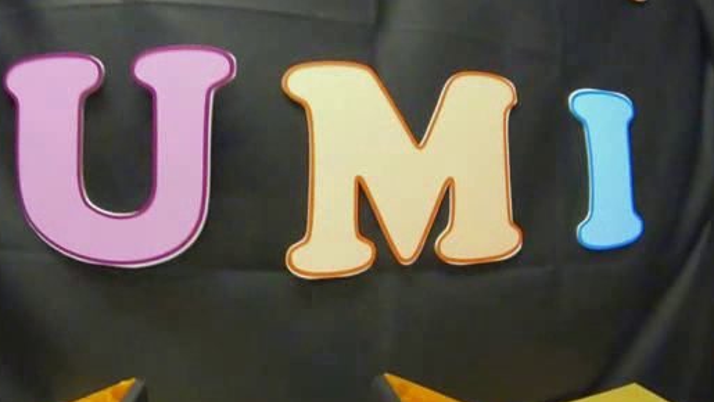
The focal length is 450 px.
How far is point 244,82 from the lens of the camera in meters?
0.489

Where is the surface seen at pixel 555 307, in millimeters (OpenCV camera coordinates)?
(305, 176, 604)

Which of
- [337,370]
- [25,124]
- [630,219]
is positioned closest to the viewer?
[25,124]

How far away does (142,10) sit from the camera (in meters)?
0.455

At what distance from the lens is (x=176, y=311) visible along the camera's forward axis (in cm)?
49.1

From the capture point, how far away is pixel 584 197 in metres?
0.599

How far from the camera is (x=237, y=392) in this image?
0.528 metres

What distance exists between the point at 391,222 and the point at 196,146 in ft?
0.834

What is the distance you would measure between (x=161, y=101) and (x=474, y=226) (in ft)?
1.395

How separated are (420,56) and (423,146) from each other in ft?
0.450

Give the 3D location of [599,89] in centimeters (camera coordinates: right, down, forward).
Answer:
(39.2, -19.1, 60.4)

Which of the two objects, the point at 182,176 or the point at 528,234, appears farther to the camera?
the point at 528,234

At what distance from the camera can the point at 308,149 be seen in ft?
1.672

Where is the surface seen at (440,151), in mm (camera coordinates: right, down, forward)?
(107, -69, 550)

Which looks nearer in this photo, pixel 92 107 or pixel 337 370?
pixel 92 107

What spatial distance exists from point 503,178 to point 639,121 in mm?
309

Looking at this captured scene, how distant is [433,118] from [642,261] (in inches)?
18.97

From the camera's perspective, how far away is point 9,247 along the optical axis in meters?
0.428

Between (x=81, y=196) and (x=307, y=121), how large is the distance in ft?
0.949

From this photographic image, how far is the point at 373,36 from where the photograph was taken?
1.755 feet

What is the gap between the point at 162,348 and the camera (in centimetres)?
49.5

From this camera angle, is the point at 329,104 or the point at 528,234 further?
the point at 528,234

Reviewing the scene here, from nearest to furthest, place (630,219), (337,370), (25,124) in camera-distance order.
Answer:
(25,124) < (337,370) < (630,219)
